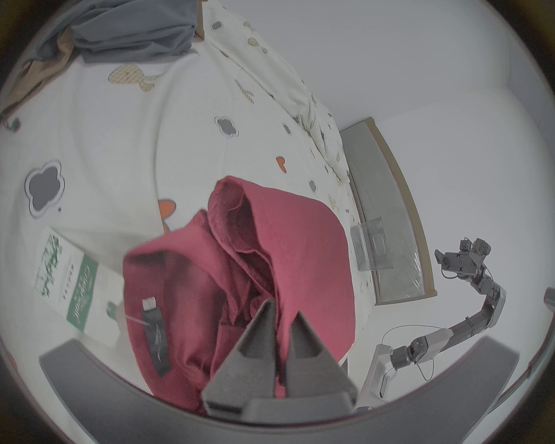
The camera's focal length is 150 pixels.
am i right that point (285, 131) is further from camera than point (371, 154) -> No
Identify whichever of point (337, 181) and point (370, 105) lies farther from the camera. Reply in plain English. -> My answer is point (370, 105).
how far apart point (337, 98) and point (192, 186)
[inches] Reply in plain English. -> I get 51.2 in.
camera to point (389, 316) distance pls
[inches] Reply in plain English. -> Point (389, 316) sits about 23.4 in away.
How far away does point (337, 98) sit from the point where this was shot? [inches] Reply in plain English. -> 35.2 in.
distance camera point (192, 186)
[inches] Reply in plain English. -> Around 5.9 in.
